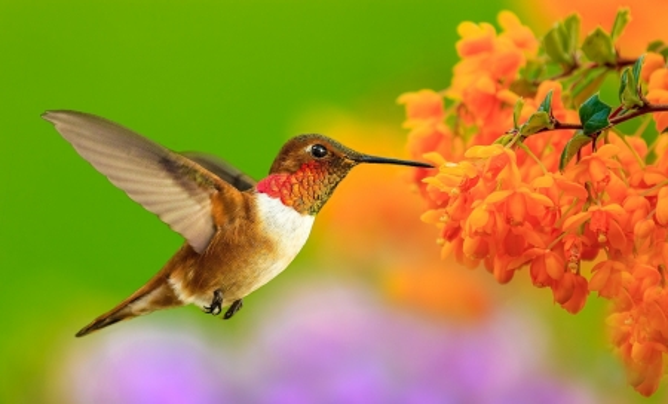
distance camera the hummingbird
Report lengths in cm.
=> 33.5
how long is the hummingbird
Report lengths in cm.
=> 8.2
